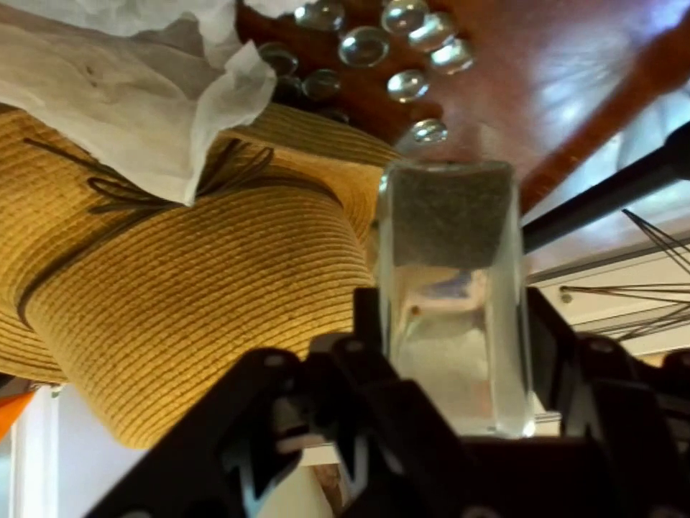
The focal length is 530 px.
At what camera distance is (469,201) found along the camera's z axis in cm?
15.8

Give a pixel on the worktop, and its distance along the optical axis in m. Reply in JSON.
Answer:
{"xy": [503, 78], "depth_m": 0.258}

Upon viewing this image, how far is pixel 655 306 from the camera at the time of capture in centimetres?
141.2

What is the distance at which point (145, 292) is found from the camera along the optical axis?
233 millimetres

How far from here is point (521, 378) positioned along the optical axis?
14.9cm

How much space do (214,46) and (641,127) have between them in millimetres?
292

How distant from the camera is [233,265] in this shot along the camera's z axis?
0.790 ft

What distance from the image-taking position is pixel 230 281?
0.781ft

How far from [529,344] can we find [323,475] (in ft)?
7.253

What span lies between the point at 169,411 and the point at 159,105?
0.443 feet

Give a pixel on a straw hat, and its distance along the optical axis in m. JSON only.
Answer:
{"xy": [208, 288], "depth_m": 0.235}

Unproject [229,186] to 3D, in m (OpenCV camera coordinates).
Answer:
(-0.055, -0.034, 0.251)

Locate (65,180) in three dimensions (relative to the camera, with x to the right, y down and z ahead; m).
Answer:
(-0.115, -0.032, 0.219)

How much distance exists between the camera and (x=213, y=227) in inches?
9.62

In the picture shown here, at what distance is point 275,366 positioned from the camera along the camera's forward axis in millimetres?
114

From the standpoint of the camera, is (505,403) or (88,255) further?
(88,255)

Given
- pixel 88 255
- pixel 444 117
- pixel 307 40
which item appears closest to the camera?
pixel 307 40

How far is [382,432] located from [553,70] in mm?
230

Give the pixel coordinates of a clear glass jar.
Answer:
(449,216)

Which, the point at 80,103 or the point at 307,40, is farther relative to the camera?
the point at 307,40
